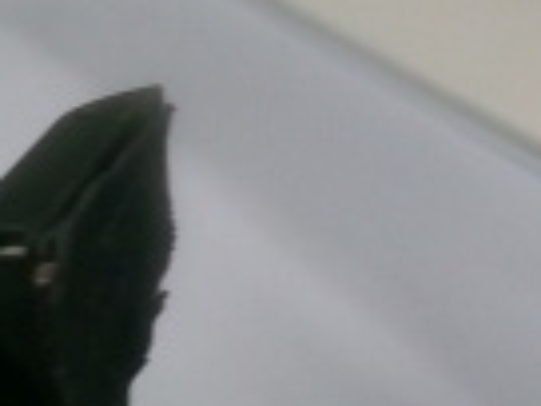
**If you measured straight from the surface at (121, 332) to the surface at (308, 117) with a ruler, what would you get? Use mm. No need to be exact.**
276

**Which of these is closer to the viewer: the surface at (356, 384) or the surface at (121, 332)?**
surface at (121, 332)

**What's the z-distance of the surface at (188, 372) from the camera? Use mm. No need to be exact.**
288

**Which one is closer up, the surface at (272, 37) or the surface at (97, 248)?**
surface at (97, 248)

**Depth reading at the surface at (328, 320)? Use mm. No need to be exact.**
293

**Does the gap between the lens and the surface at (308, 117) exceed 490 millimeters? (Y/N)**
N

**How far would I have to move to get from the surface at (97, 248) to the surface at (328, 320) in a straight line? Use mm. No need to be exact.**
221

